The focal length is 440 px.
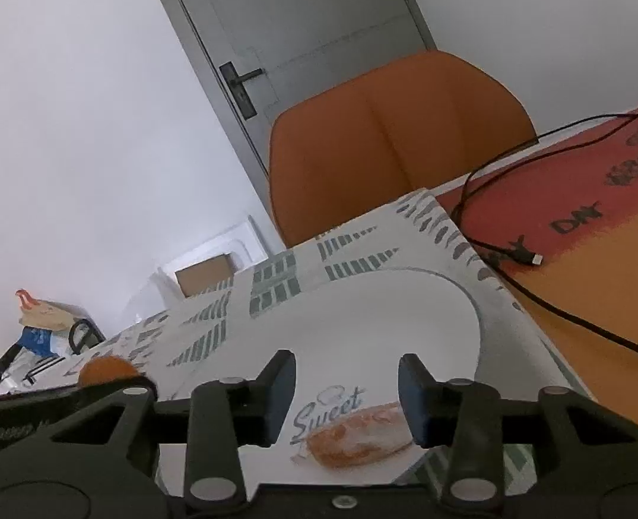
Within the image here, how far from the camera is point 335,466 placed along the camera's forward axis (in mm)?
209

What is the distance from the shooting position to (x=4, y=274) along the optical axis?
1787 millimetres

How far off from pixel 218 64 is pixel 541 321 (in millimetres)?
1610

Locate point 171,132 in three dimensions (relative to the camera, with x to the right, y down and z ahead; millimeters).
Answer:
(-587, -499, 1634)

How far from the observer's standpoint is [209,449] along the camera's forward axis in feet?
0.225

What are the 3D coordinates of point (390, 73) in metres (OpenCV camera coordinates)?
(0.131, -0.350, 0.774)

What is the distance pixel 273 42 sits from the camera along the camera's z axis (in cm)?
153.5

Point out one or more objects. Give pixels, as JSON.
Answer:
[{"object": "orange", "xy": [107, 369]}]

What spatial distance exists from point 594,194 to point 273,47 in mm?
1473

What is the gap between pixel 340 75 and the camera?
1588 mm

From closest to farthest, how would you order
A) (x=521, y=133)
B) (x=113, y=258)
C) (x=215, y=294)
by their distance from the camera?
(x=215, y=294)
(x=521, y=133)
(x=113, y=258)

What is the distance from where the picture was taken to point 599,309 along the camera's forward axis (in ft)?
0.748

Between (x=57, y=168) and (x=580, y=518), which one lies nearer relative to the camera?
(x=580, y=518)

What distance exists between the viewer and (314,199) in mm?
742

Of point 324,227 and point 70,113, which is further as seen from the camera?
point 70,113

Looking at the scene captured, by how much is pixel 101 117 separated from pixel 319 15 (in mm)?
958

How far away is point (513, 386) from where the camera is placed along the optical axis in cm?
19.6

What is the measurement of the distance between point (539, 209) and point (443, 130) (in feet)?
1.376
